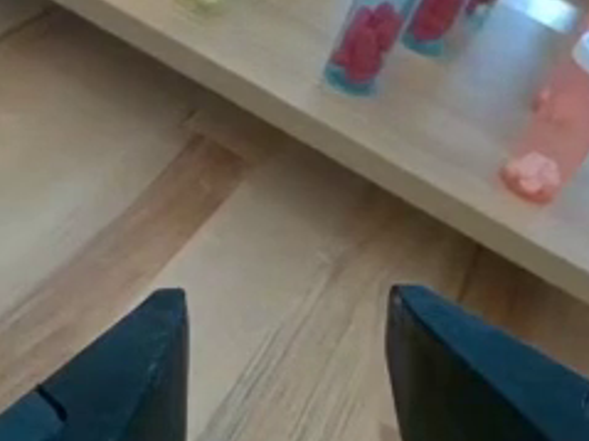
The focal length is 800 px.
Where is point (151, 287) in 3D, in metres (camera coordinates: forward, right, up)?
(0.264, -0.048, -0.022)

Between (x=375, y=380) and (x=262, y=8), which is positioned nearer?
(x=375, y=380)

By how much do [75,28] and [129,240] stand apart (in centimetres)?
12.9

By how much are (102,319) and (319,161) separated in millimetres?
133

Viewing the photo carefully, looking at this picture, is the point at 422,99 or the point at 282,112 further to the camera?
the point at 422,99

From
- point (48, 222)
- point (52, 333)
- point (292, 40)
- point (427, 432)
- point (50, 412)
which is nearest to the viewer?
point (50, 412)

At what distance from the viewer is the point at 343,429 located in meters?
0.25

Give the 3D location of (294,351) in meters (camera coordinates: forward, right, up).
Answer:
(0.266, -0.001, -0.043)

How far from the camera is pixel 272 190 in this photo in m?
0.32

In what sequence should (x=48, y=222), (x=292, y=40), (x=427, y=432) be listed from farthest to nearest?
(x=292, y=40), (x=48, y=222), (x=427, y=432)

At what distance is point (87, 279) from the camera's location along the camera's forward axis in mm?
255

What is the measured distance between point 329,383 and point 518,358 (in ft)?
0.60

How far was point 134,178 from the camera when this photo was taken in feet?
0.97

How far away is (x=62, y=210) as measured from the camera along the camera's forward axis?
0.27 m

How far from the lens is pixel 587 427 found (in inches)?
2.75

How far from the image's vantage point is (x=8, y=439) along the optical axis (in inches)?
2.51

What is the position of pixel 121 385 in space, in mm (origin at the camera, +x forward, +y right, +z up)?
(75, -16, -15)

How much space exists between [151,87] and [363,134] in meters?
0.10

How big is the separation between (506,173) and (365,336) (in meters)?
0.08

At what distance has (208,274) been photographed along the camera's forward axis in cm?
27.6

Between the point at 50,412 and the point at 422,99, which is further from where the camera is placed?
the point at 422,99

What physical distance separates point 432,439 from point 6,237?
7.80 inches

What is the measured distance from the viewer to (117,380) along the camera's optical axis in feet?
0.25
